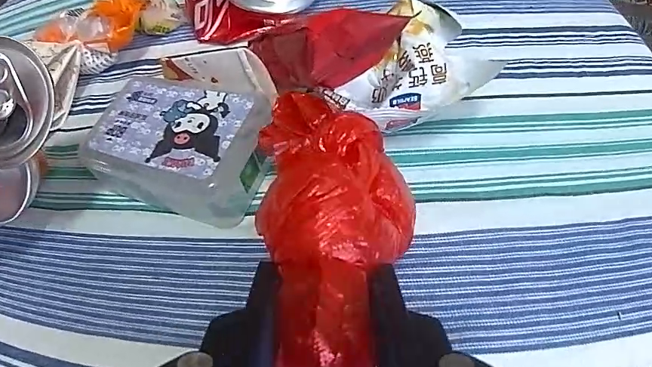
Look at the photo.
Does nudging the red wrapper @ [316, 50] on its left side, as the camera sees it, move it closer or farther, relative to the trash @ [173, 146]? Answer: farther
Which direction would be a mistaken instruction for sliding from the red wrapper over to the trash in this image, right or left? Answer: right
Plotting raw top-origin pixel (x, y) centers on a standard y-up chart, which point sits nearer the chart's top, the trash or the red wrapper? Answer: the trash
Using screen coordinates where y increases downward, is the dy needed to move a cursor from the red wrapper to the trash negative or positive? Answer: positive
